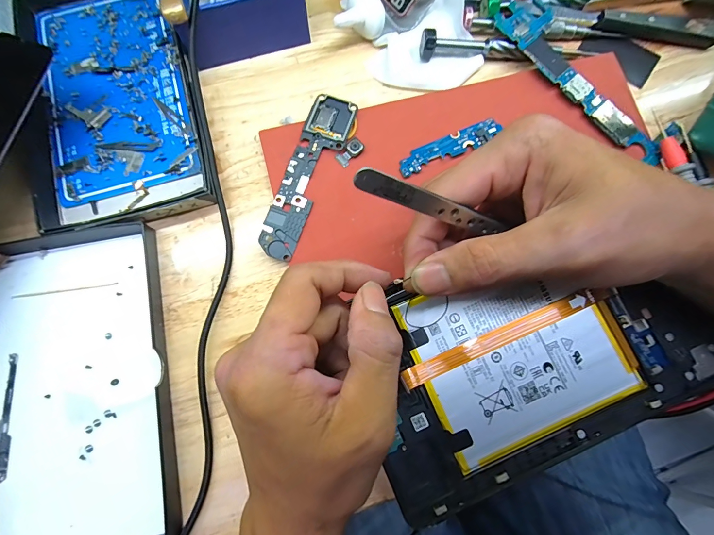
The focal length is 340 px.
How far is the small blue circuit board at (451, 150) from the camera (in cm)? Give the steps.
Edges: (399, 168), (501, 125)
True span ≈ 7.1 cm
Apparent span = √((501 − 399)² + (168 − 125)²) = 111 px
Depth = focal length × true span ÷ apparent span = 340 × 7.1 ÷ 111 = 21.7 cm
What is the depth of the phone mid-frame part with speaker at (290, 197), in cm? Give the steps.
Edges: (341, 100), (274, 259)
True span ≈ 10.8 cm
Apparent span = √((341 − 274)² + (259 − 100)²) = 173 px
Depth = focal length × true span ÷ apparent span = 340 × 10.8 ÷ 173 = 21.2 cm
